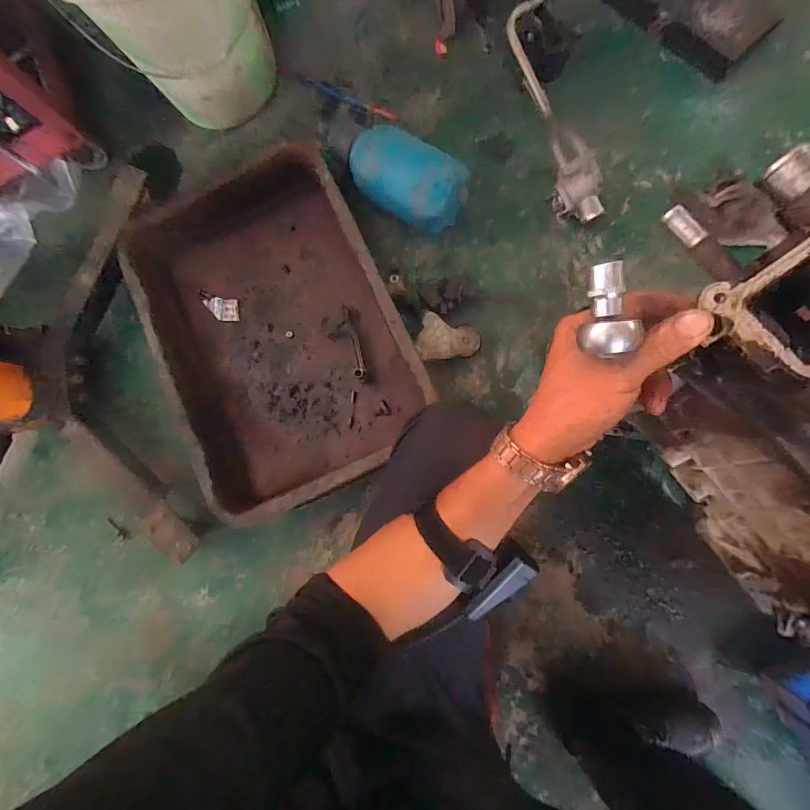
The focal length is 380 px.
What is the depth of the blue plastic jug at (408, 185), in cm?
72.6
